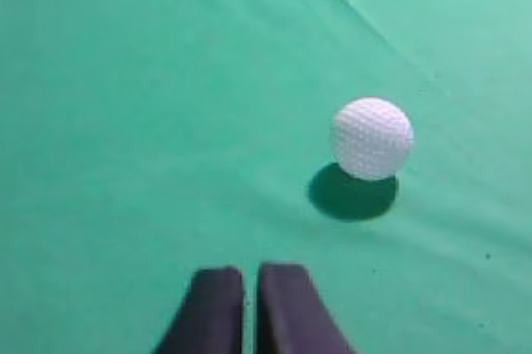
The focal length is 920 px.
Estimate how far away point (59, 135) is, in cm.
48.6
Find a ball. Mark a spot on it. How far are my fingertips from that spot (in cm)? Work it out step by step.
Where the fingertips would meet: pixel (255, 335), depth ≈ 12.0 cm
Ball: pixel (373, 130), depth ≈ 43.8 cm
Ahead = object depth − fingertip depth = 43.8 − 12.0 = 31.8 cm
Right of the fingertips ≈ 6.2 cm
Down from the fingertips ≈ -1.4 cm
Distance = √(ahead² + right² + down²) = √(31.8² + 6.2² + (-1.4)²) = 32.4 cm
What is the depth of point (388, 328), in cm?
38.4
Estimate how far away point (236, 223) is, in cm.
43.3
